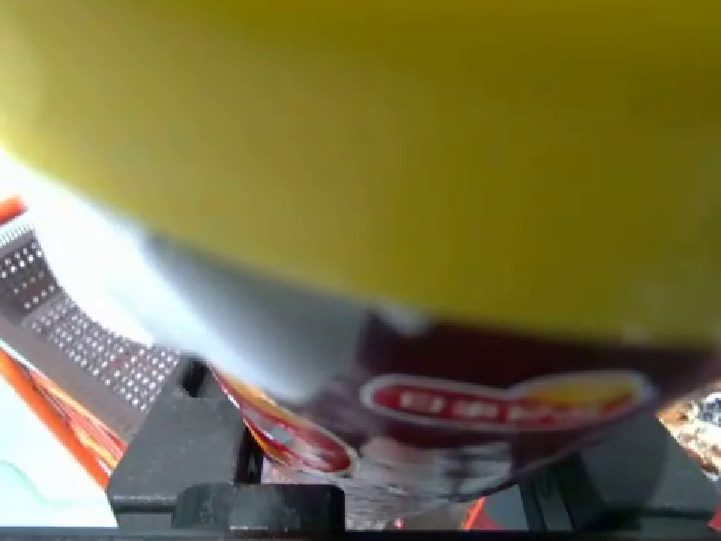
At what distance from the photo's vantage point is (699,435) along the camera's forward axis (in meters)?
0.683

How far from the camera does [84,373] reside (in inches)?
17.87

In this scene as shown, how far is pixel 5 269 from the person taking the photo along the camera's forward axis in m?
0.542

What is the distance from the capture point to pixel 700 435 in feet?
2.237

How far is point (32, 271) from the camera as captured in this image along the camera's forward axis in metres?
0.565

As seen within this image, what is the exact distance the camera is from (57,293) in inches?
22.67

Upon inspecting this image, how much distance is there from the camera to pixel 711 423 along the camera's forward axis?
2.180 ft

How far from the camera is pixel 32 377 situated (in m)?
0.509
